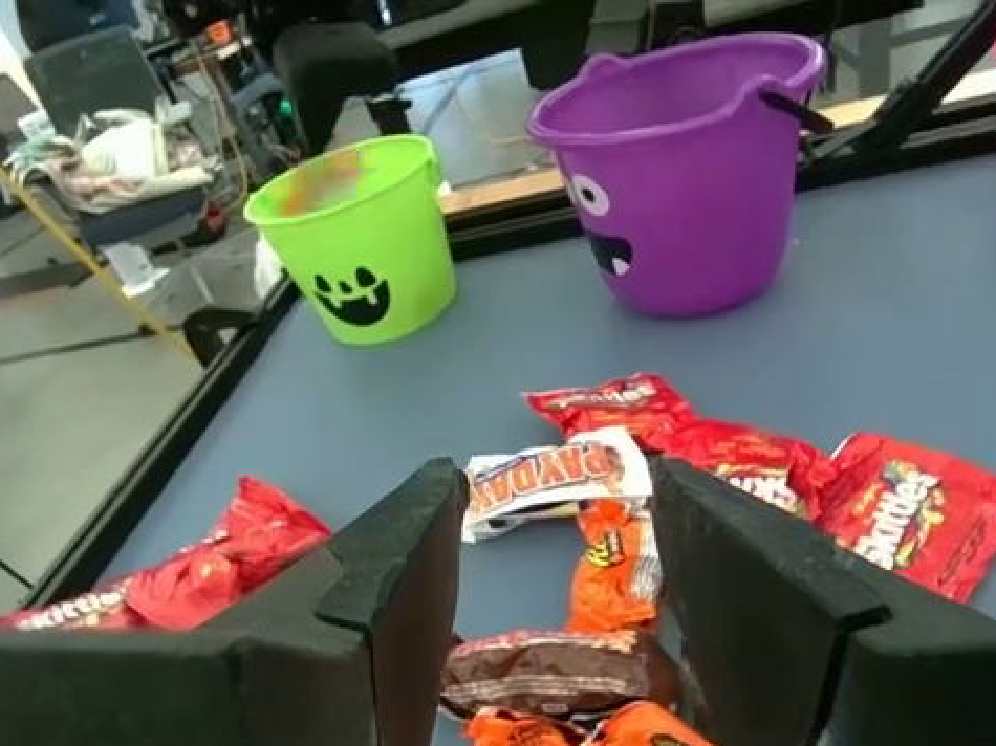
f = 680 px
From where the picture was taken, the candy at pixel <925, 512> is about 0.265 meters away.
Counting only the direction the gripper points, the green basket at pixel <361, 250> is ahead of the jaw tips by 0.370 meters.
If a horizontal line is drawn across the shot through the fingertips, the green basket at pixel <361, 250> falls above it.
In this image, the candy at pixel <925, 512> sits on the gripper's right.
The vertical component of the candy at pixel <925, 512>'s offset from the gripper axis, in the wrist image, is 0.082 meters down.
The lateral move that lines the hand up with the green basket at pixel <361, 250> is 0.103 meters to the left.
